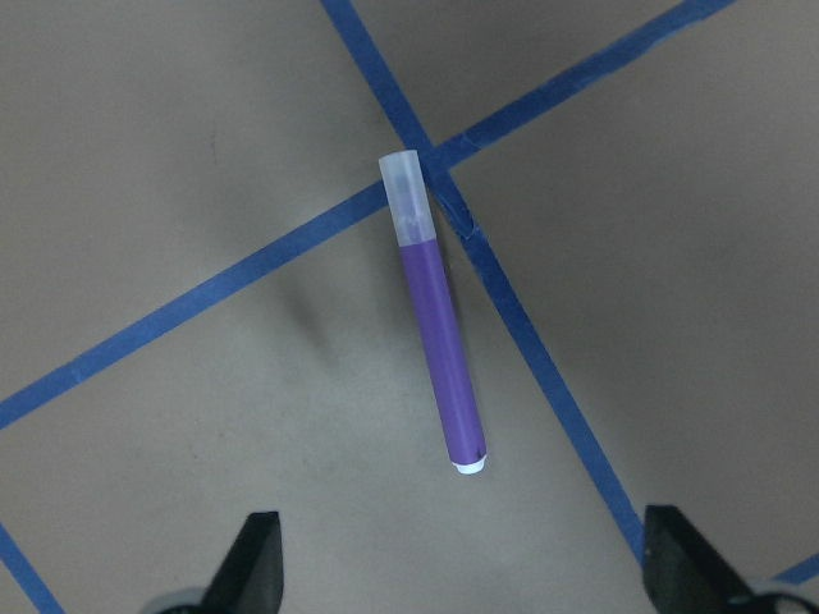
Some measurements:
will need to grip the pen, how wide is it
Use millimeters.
14 millimetres.
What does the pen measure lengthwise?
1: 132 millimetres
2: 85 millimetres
1
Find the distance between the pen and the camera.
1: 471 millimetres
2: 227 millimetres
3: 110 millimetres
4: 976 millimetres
2
